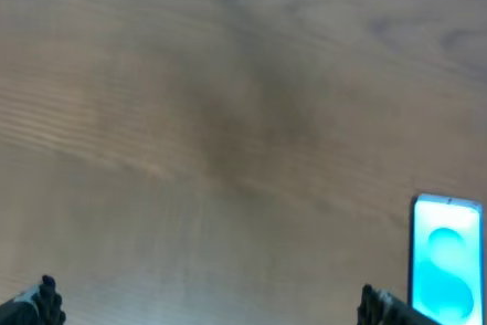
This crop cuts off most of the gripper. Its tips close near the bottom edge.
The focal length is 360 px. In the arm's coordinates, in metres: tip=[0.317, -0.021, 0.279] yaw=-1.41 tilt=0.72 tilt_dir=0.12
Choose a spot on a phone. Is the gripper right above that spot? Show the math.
Phone: pixel (446, 266)
Going straight down, the gripper lands at: (201, 286)
Error right in the image ≈ 0.258 m
Error up in the image ≈ 0.020 m
Image right, in the arm's axes = (cos(yaw), sin(yaw)) = (cos(-1.41), sin(-1.41)) = (0.160, -0.987)
Image up, in the arm's axes = (-sin(yaw), cos(yaw)) = (0.987, 0.160)
Move = error right × image right + error up × image up = 0.258 × (0.160, -0.987) + 0.020 × (0.987, 0.160) = (0.061, -0.251) m
Target = tip + move = (0.317, -0.021) + (0.061, -0.251) = (0.378, -0.272) m
Length of the move = √(0.061² + (-0.251)²) = 0.258 m
Lined up (within 0.02 m)? 0.258 ≥ 0.02, so no
